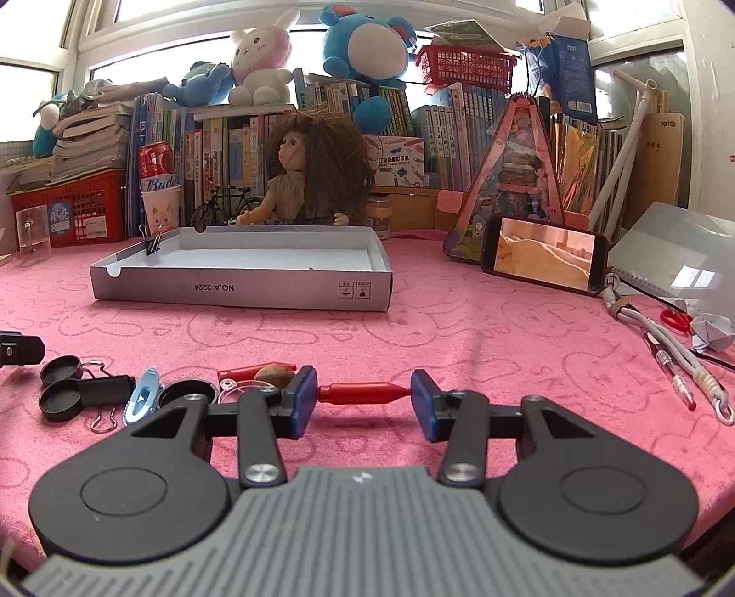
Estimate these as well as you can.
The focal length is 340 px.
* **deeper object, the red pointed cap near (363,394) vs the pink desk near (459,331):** pink desk
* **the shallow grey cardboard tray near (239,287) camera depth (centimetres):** 28.1
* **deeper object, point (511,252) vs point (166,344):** point (511,252)
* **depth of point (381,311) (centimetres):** 29.7
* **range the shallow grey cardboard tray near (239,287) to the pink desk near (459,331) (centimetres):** 18.6
